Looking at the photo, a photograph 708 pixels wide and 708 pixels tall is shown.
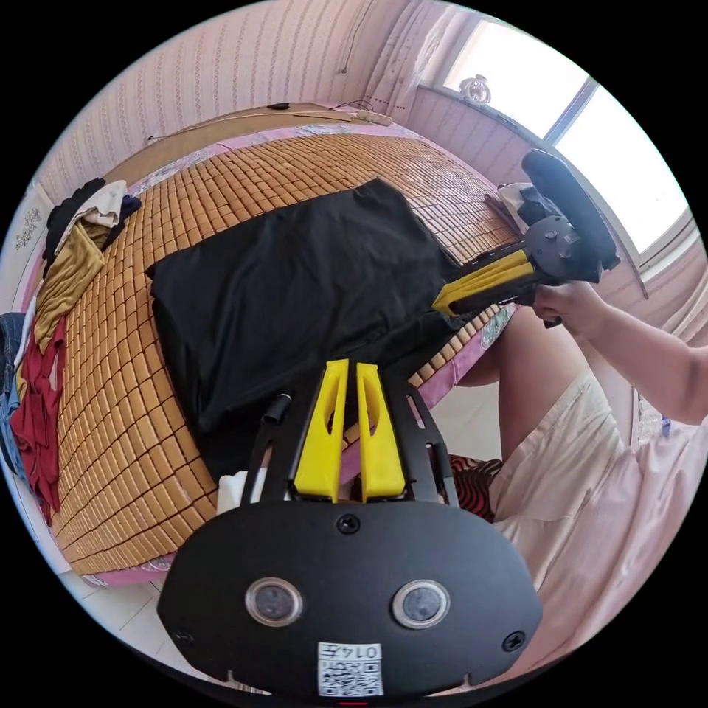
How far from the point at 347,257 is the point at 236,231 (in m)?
0.187

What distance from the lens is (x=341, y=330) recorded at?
25.2 centimetres

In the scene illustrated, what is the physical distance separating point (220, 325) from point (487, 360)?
0.548 meters

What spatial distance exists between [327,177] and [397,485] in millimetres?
578

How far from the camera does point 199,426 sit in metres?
0.182

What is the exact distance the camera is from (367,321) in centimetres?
26.3

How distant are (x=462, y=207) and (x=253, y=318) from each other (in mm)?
629

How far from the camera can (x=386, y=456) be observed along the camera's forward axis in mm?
70

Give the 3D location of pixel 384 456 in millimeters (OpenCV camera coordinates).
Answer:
(10, 34, 70)

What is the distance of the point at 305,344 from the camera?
239 mm

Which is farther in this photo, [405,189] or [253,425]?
[405,189]

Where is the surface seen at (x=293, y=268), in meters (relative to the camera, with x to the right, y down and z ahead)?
(-0.088, -0.129, 0.260)

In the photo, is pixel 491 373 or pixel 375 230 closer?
pixel 375 230

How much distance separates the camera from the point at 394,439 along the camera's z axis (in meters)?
0.076

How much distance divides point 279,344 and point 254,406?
7.7 centimetres

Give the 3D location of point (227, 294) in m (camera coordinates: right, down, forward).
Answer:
(-0.166, -0.086, 0.226)

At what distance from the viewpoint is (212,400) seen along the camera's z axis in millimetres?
190

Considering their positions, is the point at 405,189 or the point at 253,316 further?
the point at 405,189

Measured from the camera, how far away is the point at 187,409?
0.607ft

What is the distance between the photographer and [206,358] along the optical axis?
198 millimetres

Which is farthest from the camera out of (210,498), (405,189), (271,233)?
(405,189)

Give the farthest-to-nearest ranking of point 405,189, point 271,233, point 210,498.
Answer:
1. point 405,189
2. point 271,233
3. point 210,498

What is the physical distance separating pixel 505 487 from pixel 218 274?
51.0 centimetres
